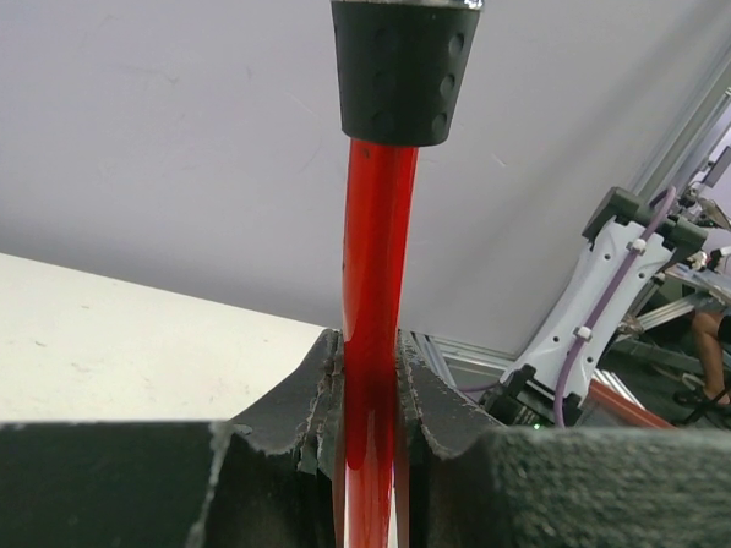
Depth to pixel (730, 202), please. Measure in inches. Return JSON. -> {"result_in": 110.0}
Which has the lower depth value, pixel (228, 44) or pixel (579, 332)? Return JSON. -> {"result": "pixel (579, 332)"}
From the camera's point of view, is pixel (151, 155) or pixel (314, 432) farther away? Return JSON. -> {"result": "pixel (151, 155)"}
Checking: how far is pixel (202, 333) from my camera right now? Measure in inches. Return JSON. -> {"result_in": 26.2}
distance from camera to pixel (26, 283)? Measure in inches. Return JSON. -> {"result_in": 24.2}
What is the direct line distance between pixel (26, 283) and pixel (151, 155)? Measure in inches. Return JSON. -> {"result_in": 9.0}
